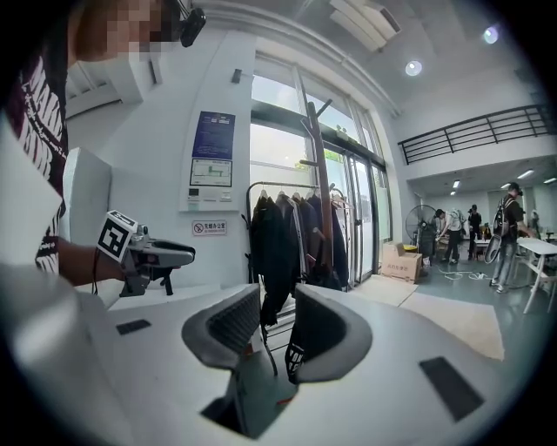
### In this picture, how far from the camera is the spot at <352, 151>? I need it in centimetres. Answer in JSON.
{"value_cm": 209.7}

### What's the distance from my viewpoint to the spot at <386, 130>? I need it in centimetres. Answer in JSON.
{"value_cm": 266.9}

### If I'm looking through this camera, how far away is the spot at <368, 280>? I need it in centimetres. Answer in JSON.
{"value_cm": 215.6}

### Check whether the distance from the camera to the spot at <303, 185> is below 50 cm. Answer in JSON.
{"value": false}

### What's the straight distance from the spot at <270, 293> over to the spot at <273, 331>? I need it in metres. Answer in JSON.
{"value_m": 0.706}

